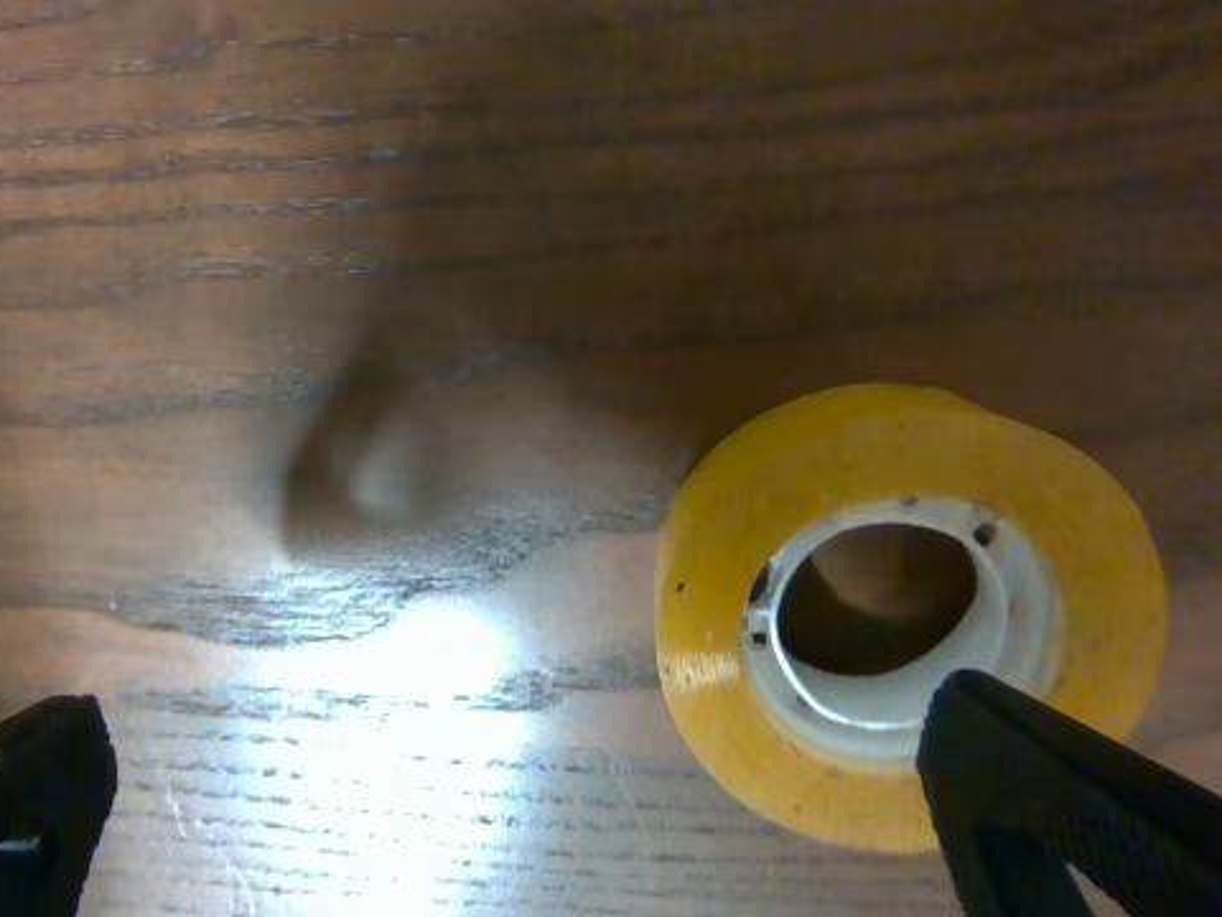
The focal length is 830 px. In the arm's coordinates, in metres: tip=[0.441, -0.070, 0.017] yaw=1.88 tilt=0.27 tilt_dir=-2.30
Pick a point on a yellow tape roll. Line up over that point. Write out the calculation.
Yellow tape roll: pixel (719, 635)
Going straight down, the gripper lands at: (531, 652)
Gap right in the image ≈ 0.024 m
Gap up in the image ≈ 0.013 m
Image right, in the arm's axes = (cos(yaw), sin(yaw)) = (cos(1.88), sin(1.88)) = (-0.304, 0.953)
Image up, in the arm's axes = (-sin(yaw), cos(yaw)) = (-0.953, -0.304)
Move = gap right * image right + gap up * image up = 0.024 * (-0.304, 0.953) + 0.013 * (-0.953, -0.304) = (-0.020, 0.019) m
Goal = tip + move = (0.441, -0.070) + (-0.020, 0.019) = (0.421, -0.051) m
Length of the move = sqrt((-0.020)^2 + 0.019^2) = 0.028 m
Lined up to begin with (within 0.02 m)? 0.028 >= 0.02, so no
